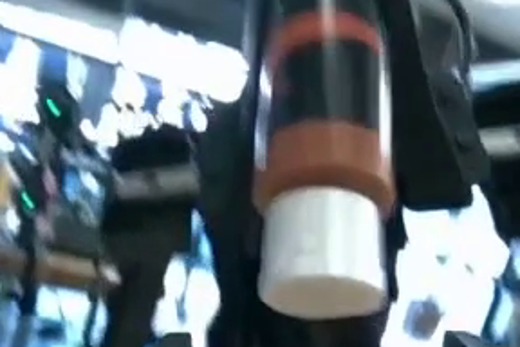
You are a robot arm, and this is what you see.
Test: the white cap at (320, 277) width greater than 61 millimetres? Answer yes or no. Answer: no
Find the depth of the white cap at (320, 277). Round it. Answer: roughly 12 centimetres
